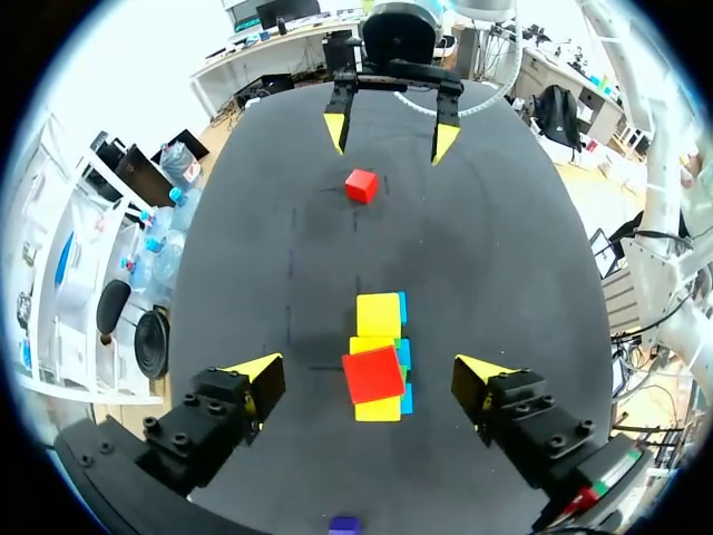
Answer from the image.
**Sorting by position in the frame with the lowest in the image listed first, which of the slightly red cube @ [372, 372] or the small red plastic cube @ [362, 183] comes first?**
The slightly red cube

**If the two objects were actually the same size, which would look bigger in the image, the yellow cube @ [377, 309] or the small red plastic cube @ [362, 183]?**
The yellow cube

